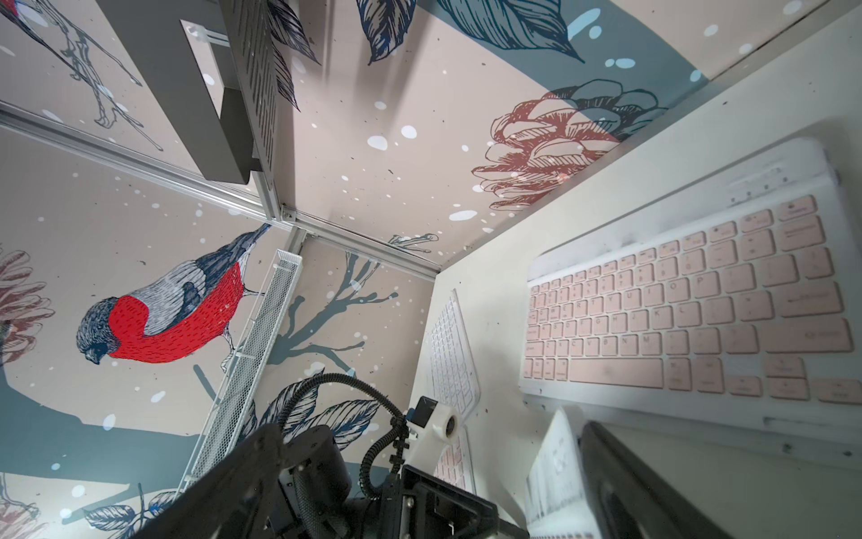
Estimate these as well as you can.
Tell me whether the jaws would still fall short of the back pink keypad @ [680, 303] once pushed 200 mm along their axis.
nope
What's the left-right separation from the fingertips to the back pink keypad @ [680, 303]? Measure in mm.
170 mm to the right
